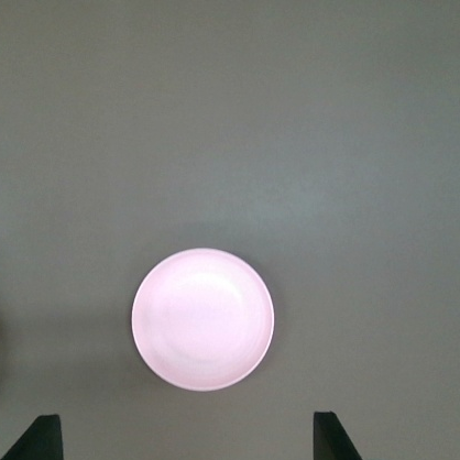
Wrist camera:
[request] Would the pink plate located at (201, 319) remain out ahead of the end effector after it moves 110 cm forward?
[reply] no
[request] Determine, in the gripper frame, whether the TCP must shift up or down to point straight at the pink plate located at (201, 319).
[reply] down
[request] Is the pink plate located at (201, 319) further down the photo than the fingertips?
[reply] no
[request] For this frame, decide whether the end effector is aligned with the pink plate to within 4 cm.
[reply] no
